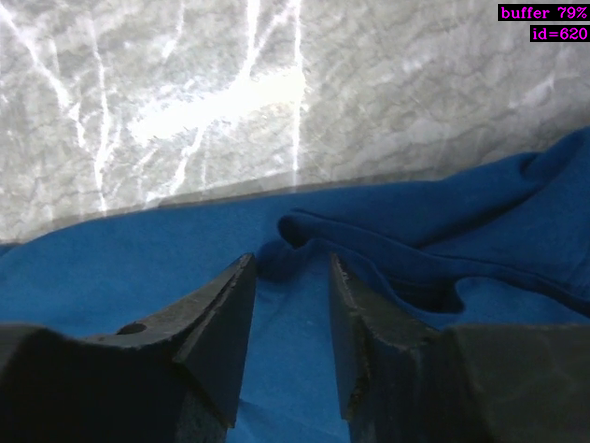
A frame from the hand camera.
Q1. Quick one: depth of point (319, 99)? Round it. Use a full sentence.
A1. The distance from the camera to point (319, 99) is 16cm.

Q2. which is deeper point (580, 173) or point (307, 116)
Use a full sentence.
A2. In this photo, of point (580, 173) and point (307, 116), the more distant one is point (307, 116).

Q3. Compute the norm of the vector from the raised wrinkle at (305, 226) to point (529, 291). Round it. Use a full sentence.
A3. A straight line from the raised wrinkle at (305, 226) to point (529, 291) would be 9cm long.

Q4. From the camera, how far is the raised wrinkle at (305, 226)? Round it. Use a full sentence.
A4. Seen from the camera, the raised wrinkle at (305, 226) lies at a depth of 15cm.

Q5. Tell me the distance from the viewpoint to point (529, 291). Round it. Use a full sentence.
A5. The depth of point (529, 291) is 14cm.

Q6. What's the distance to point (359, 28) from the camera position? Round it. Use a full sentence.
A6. Point (359, 28) has a depth from the camera of 14cm.

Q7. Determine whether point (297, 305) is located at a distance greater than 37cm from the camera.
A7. no

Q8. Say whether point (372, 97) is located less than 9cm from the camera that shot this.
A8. no

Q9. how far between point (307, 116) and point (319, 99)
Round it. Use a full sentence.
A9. Going straight from point (307, 116) to point (319, 99) covers 1cm.

